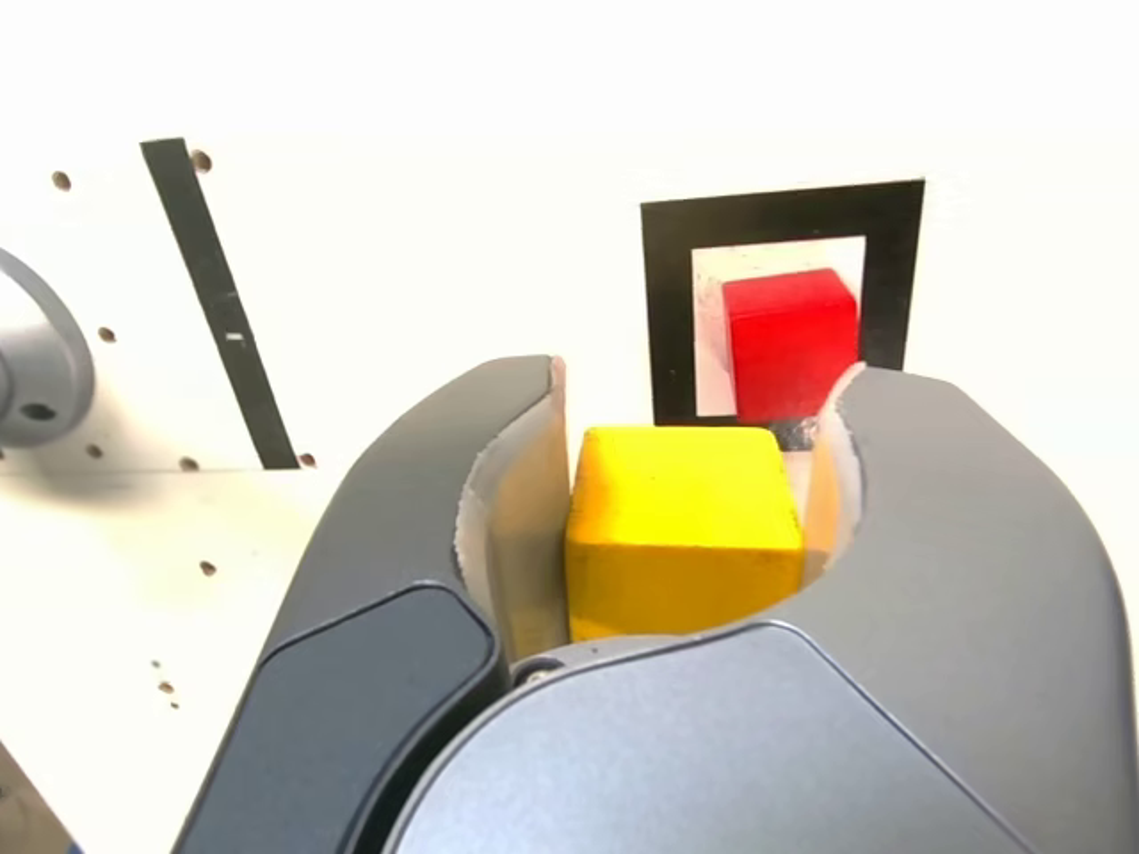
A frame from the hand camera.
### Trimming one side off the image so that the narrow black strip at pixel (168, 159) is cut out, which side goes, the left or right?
left

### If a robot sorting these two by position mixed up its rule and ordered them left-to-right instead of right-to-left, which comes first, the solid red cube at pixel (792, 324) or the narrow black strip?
the narrow black strip

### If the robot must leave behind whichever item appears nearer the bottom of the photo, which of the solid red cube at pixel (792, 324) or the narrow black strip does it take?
the narrow black strip

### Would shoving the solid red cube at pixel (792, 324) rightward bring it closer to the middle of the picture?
no

